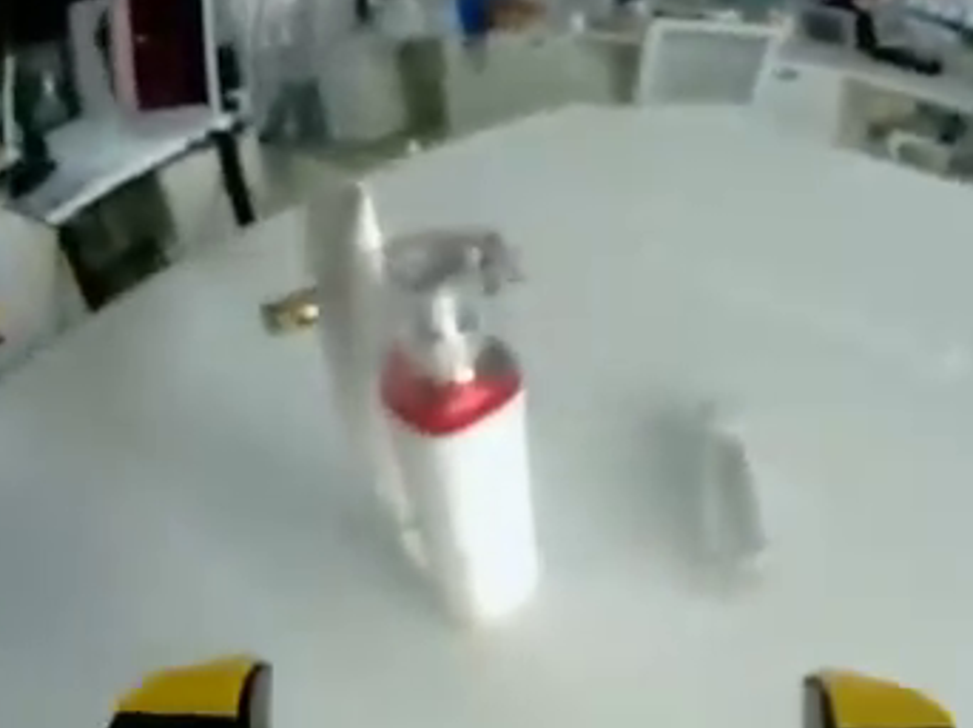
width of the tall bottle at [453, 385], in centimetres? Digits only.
4.2
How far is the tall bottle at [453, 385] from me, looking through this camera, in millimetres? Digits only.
176
